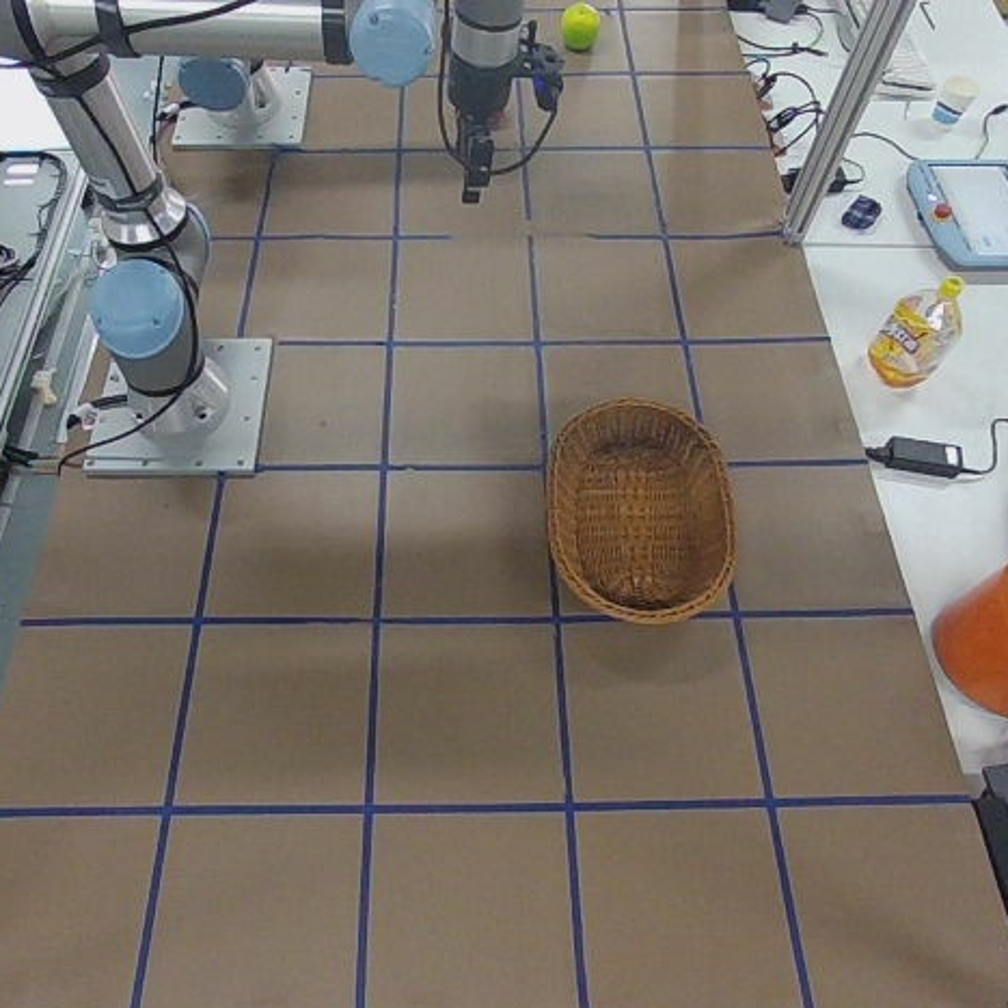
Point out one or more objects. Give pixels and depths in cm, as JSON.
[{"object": "dark blue checked pouch", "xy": [864, 210], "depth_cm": 152.4}, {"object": "aluminium frame post", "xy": [877, 50], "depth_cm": 110.7}, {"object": "black power adapter", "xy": [922, 456], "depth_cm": 125.4}, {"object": "orange juice bottle", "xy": [920, 333], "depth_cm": 126.1}, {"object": "white paper cup", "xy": [961, 93], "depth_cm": 163.9}]
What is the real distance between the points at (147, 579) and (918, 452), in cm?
118.3
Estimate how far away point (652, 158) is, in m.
1.518
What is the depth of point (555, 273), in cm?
138.1
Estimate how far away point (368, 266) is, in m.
1.387
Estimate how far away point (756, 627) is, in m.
1.054
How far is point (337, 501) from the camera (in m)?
1.151
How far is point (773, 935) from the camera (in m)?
0.875
